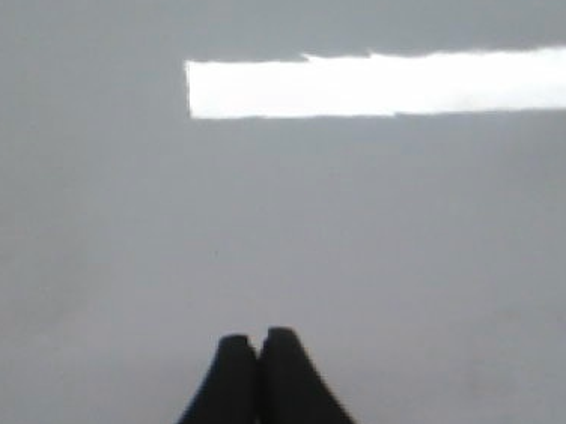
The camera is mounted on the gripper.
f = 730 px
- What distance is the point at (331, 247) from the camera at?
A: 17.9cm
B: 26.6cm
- B
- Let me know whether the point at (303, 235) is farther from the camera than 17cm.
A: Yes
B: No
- A
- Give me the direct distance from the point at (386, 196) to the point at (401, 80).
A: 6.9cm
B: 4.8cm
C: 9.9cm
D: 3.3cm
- B
